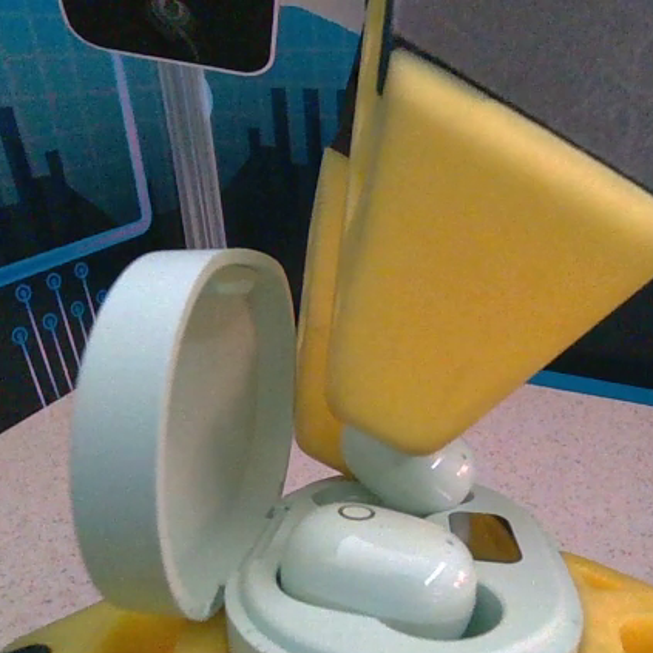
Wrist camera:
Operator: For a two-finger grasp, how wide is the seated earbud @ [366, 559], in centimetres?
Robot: Roughly 1.2 centimetres.
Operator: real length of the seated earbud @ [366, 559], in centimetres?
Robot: Roughly 2.1 centimetres.
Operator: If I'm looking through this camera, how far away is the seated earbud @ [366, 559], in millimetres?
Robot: Roughly 63 millimetres.
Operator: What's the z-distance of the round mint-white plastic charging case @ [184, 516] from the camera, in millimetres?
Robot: Roughly 72 millimetres.
